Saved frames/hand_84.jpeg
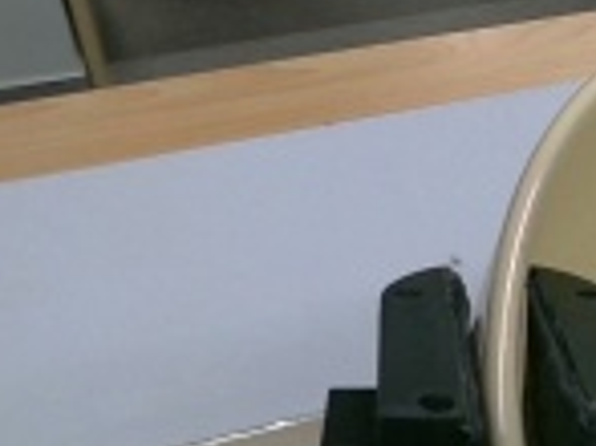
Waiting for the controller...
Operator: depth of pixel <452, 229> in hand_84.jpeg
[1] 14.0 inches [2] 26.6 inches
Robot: 1
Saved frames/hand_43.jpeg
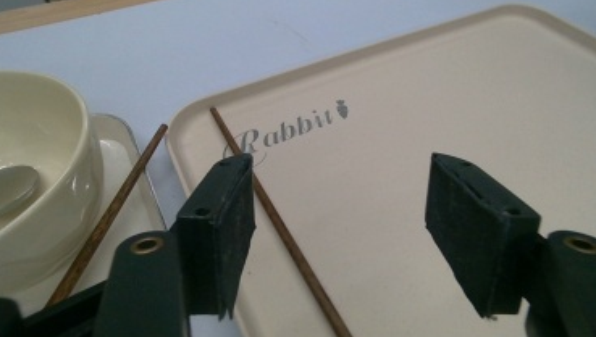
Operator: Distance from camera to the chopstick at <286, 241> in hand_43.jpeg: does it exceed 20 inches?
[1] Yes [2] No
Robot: 2
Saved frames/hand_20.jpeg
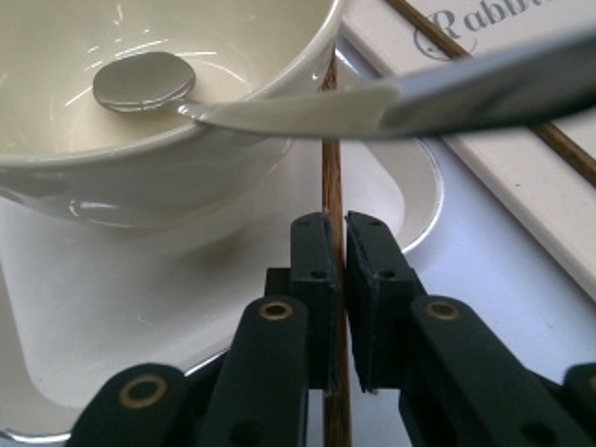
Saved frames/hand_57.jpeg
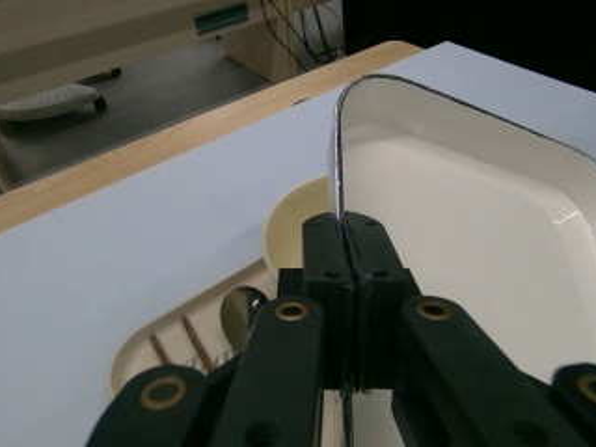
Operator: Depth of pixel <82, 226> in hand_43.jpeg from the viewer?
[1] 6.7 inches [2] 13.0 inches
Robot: 1
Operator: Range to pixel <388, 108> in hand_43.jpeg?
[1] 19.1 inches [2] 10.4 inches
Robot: 2
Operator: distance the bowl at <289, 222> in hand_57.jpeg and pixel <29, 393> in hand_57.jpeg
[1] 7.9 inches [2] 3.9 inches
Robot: 1
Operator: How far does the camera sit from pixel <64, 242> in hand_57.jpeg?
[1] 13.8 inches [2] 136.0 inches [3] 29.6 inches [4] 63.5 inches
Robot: 1
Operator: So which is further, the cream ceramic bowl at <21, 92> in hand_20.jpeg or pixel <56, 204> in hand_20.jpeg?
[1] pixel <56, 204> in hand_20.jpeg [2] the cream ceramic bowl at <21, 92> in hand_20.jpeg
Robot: 2
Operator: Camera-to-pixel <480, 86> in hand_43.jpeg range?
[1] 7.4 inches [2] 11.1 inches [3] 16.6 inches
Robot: 2
